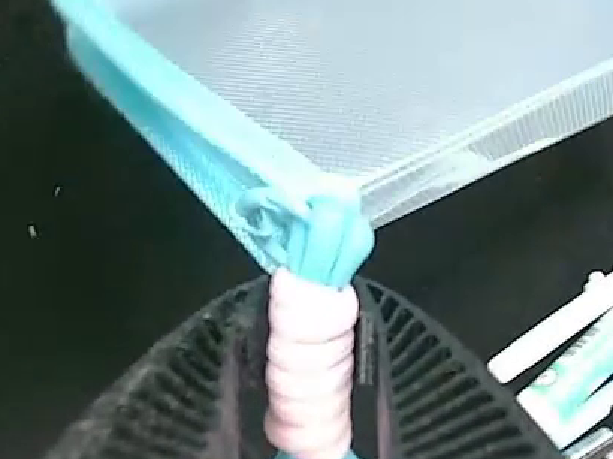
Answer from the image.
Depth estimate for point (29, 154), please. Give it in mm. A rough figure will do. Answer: 246mm
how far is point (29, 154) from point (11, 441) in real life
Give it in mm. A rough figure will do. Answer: 98mm
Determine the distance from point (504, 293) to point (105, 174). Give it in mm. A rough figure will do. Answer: 171mm
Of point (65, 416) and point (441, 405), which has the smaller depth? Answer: Point (441, 405)
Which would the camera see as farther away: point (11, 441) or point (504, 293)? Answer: Point (504, 293)
